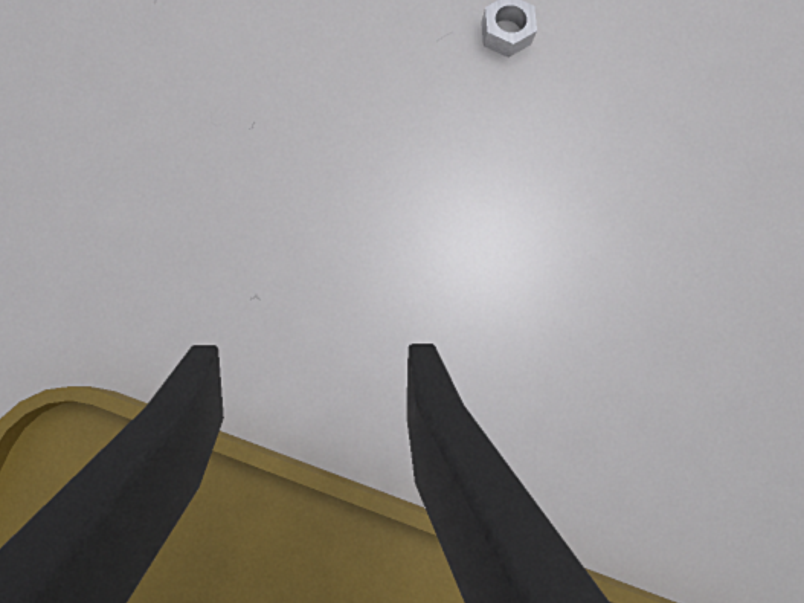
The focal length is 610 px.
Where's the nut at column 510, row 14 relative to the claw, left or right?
Should be right.

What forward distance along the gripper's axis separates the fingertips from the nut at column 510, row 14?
I'd say 13.1 centimetres.

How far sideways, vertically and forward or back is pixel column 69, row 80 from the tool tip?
The move is 8.9 centimetres left, 3.6 centimetres up and 12.6 centimetres forward.

